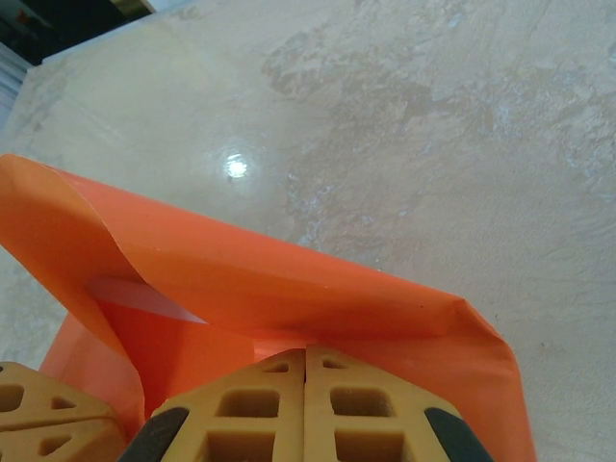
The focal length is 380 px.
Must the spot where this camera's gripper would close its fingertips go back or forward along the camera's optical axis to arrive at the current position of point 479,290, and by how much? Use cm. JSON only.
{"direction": "forward", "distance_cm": 12.9}

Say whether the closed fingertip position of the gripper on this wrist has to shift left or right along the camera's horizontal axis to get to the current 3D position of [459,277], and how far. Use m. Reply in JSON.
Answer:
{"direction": "right", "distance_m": 0.093}

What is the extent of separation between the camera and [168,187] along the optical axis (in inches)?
14.41

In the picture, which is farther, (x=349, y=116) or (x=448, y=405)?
(x=349, y=116)

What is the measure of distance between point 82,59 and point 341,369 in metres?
0.64

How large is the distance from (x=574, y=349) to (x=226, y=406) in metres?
0.20

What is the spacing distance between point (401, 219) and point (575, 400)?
0.14 meters

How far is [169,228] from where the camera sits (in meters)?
0.07

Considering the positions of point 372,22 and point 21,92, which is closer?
point 372,22

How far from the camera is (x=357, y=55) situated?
33.0cm

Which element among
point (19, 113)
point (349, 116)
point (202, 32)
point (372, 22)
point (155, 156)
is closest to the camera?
point (349, 116)

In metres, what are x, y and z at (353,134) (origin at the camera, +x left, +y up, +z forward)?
(-0.038, 0.075, 0.301)

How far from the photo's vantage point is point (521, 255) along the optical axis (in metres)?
0.22

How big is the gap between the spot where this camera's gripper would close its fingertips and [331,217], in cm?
19.3

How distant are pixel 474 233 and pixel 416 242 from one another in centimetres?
3.6

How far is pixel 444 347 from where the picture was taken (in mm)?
88

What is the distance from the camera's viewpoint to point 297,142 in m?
0.32

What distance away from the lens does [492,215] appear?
0.775 feet

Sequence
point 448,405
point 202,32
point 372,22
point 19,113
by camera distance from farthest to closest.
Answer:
point 19,113 → point 202,32 → point 372,22 → point 448,405

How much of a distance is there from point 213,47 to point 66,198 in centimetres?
39.7

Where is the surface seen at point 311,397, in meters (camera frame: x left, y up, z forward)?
(-0.001, -0.030, 0.068)

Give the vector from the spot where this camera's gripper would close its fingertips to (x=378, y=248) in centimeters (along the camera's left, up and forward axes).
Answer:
(-4.9, 2.0, 16.4)

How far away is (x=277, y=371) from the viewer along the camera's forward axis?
8.0 cm

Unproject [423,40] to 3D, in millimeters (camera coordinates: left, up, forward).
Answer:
(-96, 153, 307)

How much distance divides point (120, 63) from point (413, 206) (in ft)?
1.46

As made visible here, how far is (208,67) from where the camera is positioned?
41.1cm

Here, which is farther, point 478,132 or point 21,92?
point 21,92
